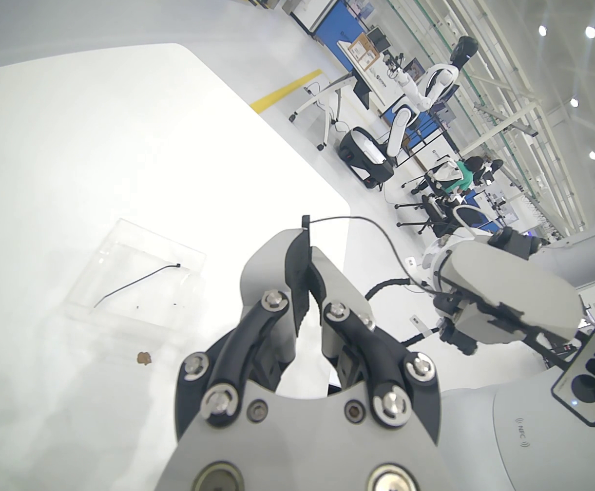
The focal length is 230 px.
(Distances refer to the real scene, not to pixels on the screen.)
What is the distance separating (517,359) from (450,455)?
14.497ft

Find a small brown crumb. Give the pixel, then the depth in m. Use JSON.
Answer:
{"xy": [144, 358], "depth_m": 0.227}

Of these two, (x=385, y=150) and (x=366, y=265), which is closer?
(x=366, y=265)

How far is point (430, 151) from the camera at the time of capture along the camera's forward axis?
163.96 inches

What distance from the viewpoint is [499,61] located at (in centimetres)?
405.3

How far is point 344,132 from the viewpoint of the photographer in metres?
3.263

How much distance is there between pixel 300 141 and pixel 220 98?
2.001 metres

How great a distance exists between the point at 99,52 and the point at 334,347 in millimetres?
557

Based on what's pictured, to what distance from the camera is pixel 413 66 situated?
15.193 ft

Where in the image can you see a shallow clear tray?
(111, 244)

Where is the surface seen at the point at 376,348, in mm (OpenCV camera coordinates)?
(25, 33, 72)

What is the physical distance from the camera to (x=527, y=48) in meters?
3.598

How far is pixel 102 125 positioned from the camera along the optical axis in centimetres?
31.2

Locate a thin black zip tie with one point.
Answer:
[382, 230]

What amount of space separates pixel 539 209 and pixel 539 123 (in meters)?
1.814

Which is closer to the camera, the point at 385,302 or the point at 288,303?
the point at 288,303

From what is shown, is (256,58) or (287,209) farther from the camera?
(256,58)

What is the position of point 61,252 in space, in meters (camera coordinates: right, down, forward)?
(-0.232, 0.007, 0.224)

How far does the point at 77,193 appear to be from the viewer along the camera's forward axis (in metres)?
0.257

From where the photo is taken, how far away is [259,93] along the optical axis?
7.574 ft
